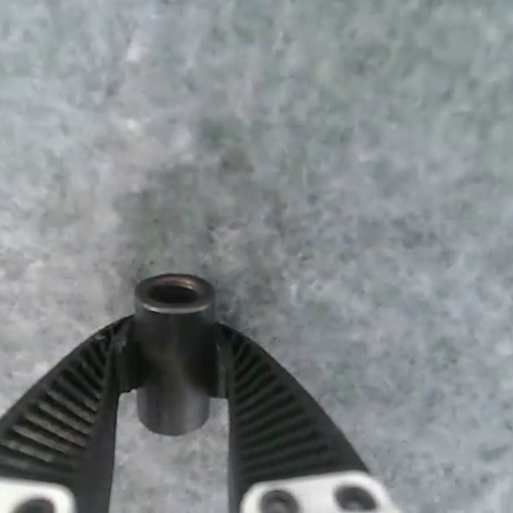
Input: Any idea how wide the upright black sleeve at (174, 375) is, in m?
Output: 0.019
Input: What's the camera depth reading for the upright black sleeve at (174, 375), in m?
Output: 0.109
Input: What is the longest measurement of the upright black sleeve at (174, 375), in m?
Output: 0.039
